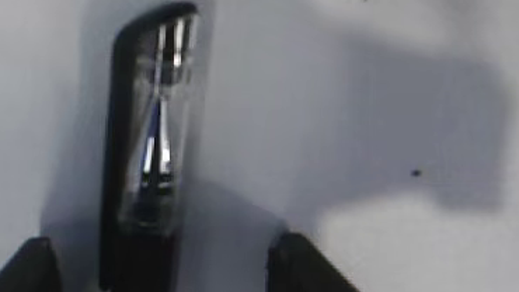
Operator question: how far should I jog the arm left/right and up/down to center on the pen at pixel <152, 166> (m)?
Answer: left 0.001 metres, up 0.019 metres
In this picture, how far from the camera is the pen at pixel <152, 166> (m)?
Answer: roughly 0.112 metres
